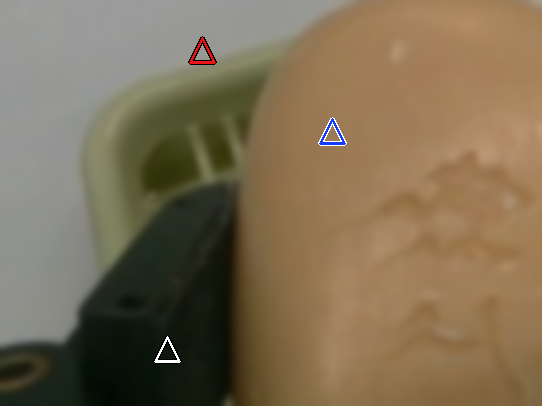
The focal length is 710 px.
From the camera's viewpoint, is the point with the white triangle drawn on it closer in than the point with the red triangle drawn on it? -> Yes.
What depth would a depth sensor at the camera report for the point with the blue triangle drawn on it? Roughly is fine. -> 81 mm.
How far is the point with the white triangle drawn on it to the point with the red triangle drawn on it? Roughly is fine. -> 154 mm.
